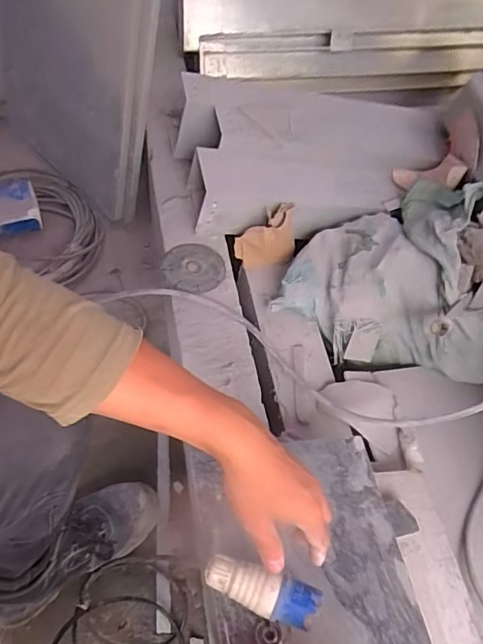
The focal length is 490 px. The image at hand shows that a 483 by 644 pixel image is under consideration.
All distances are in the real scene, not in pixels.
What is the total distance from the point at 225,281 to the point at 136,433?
1.025 ft

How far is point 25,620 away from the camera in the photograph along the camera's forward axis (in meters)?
0.622

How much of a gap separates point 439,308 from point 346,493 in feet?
1.078

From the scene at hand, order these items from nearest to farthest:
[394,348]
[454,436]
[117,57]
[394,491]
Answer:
[394,491]
[454,436]
[394,348]
[117,57]

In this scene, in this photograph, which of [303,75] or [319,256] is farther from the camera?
[303,75]

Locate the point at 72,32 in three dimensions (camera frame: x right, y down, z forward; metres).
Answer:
(-0.338, -0.536, 1.046)

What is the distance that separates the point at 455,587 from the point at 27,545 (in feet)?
1.663

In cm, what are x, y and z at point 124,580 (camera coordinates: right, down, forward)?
(-18.6, 41.3, 69.0)

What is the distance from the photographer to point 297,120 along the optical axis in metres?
0.985

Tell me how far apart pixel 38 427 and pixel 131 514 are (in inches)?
16.30

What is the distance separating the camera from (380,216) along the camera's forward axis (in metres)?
0.910

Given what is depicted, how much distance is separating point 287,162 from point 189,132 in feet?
0.634

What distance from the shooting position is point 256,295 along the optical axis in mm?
859

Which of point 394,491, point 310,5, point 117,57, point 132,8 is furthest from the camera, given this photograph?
point 310,5

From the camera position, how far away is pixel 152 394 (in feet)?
1.148

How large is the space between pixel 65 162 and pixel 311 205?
63.7cm

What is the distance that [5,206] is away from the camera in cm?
104.9

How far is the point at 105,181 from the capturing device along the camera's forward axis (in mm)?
1121

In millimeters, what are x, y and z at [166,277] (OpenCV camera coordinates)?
(-129, -61, 822)

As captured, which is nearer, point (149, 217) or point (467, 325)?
point (467, 325)

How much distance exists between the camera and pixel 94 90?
42.02 inches

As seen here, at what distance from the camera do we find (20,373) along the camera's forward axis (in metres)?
0.311

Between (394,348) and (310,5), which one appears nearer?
(394,348)
